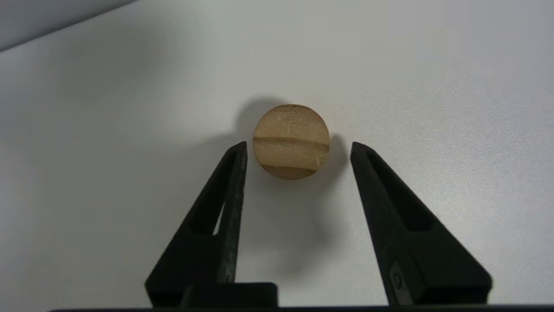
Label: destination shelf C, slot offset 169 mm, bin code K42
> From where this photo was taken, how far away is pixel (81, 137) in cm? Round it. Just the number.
15
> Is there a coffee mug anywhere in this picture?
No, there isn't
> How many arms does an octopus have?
An octopus has eight arms.
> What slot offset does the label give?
169 mm
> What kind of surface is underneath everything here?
A plain, pale, smooth surface
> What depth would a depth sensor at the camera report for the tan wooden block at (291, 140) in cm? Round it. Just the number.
12
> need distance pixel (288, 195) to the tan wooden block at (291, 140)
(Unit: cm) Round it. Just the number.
4
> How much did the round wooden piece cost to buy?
I can't tell its price from a photo.
